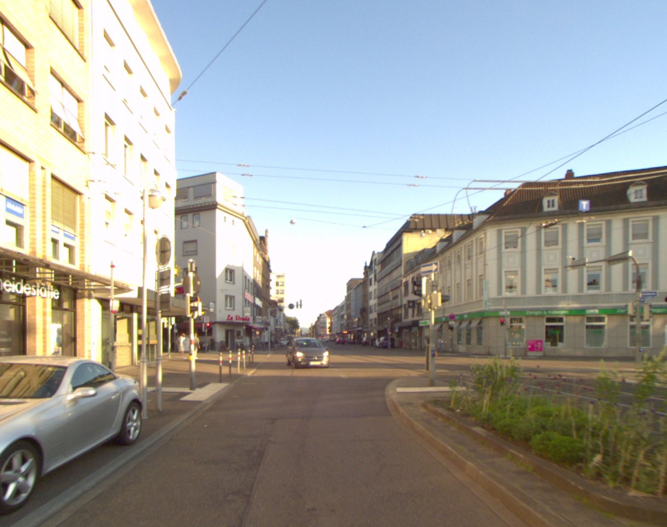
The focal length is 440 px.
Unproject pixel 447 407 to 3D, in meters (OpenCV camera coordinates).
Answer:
(2.28, 2.94, 8.68)

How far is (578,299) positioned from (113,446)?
1489 inches

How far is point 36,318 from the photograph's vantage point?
11525 mm

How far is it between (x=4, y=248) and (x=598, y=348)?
38.2 metres

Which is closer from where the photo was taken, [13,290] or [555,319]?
[13,290]

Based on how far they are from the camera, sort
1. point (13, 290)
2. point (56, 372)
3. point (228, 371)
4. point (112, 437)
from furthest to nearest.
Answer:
1. point (228, 371)
2. point (13, 290)
3. point (112, 437)
4. point (56, 372)

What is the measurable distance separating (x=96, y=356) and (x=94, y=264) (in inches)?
128

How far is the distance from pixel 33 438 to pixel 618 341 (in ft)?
130

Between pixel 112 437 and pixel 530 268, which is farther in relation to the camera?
pixel 530 268

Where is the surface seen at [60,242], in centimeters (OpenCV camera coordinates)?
(-867, -63, 1359)

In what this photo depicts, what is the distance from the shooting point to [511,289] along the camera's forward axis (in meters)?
38.1

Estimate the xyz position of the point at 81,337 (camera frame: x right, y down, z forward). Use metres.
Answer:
(-8.59, 2.48, 14.06)

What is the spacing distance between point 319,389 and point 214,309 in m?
37.0

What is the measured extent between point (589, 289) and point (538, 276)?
374 centimetres

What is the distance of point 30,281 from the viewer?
11.3 metres

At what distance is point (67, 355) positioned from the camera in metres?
13.8

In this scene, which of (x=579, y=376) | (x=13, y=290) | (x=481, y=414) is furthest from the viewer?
(x=579, y=376)

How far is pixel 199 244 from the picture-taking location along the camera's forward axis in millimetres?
49765

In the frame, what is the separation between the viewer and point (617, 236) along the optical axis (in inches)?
1417

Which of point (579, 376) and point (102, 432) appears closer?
point (102, 432)

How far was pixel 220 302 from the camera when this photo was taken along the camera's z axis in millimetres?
48283

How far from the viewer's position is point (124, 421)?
5.57 meters

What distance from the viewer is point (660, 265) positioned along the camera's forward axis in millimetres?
34690
